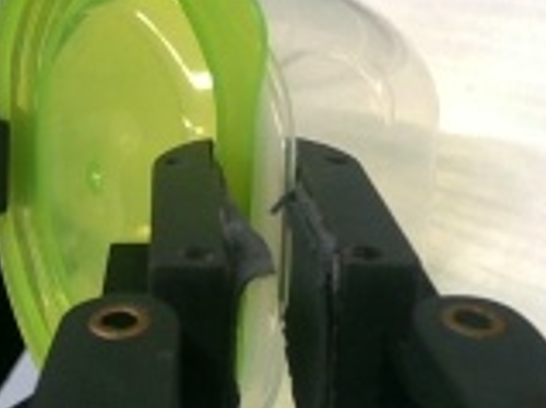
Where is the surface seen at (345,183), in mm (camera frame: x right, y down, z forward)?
(9, -3, 97)

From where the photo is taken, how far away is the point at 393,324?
78 mm

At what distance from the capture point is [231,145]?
0.112 meters

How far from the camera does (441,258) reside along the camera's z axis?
38.6 centimetres

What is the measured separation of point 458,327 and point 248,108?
0.160 ft

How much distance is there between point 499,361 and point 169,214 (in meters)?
0.039

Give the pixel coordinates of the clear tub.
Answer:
(355, 77)

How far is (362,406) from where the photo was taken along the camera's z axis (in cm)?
7.9

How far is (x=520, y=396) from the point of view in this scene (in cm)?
6.2

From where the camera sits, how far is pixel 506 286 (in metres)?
0.359

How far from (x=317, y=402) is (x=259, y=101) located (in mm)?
44

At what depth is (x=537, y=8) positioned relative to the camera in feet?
1.330

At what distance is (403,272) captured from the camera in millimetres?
77

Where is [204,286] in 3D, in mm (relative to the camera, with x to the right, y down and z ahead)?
(-7, 8, 76)

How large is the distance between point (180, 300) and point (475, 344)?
2.8 cm

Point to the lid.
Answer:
[104, 77]
